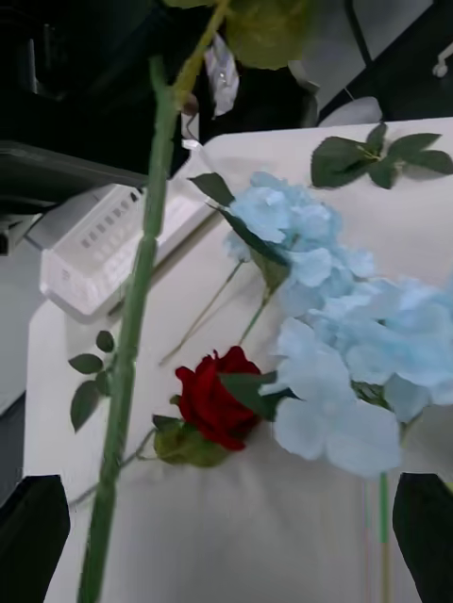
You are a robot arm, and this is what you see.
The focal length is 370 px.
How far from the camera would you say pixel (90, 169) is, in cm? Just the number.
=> 15.2
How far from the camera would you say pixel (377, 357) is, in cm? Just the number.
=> 18.1
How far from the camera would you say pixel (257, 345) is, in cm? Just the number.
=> 39.7
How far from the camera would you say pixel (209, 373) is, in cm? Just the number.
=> 31.3
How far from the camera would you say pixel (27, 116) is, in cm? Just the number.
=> 13.0
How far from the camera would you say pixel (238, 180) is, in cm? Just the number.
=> 72.8
